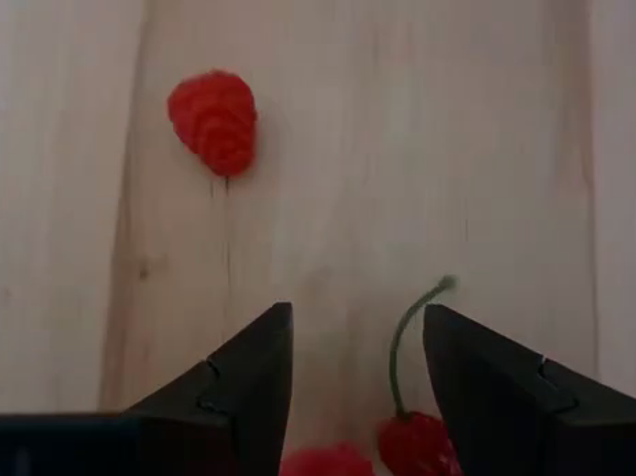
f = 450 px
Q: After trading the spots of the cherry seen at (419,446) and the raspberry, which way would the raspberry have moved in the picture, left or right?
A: right
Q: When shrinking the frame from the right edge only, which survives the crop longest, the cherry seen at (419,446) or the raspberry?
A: the raspberry
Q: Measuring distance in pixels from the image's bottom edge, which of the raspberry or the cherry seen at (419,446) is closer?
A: the cherry
